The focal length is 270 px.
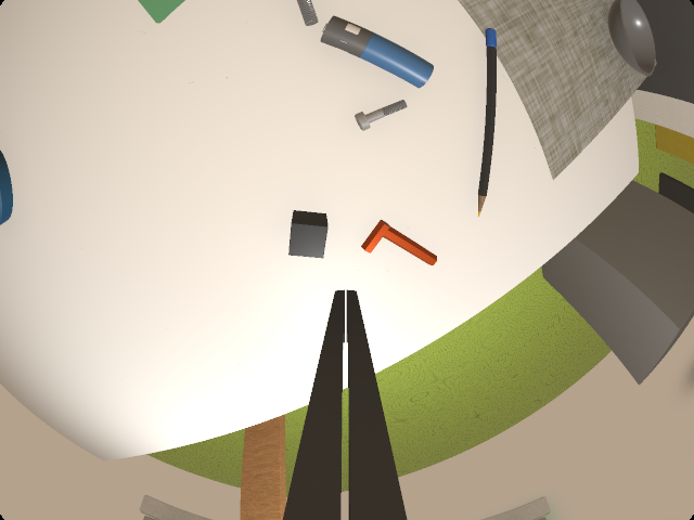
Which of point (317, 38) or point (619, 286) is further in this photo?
point (619, 286)

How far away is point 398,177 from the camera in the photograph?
6.78 inches

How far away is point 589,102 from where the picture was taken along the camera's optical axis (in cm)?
14.4

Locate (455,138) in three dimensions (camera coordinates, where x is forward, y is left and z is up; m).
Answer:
(0.161, -0.075, 0.084)

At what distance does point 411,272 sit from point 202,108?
195 millimetres

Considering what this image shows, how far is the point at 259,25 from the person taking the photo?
110mm

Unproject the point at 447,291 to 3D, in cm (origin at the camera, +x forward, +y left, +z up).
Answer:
(23.1, -9.1, -2.9)

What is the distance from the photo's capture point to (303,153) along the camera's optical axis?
157 millimetres

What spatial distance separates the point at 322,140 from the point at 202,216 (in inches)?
3.84

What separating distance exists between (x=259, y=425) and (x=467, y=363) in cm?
153.5

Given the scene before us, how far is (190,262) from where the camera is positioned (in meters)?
0.184

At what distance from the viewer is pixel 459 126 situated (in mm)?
157

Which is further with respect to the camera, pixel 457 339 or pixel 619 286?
pixel 457 339

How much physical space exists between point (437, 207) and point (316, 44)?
0.455 feet

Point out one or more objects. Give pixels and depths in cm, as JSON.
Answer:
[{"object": "hex key", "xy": [398, 239], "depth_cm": 18.8}, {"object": "bolt", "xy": [378, 114], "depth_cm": 14.1}, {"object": "pencil", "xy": [489, 115], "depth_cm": 14.7}, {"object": "cube", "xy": [308, 234], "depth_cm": 16.1}, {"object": "battery", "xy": [376, 51], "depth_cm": 11.4}]

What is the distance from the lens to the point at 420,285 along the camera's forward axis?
223 millimetres

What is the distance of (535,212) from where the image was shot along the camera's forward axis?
0.655ft
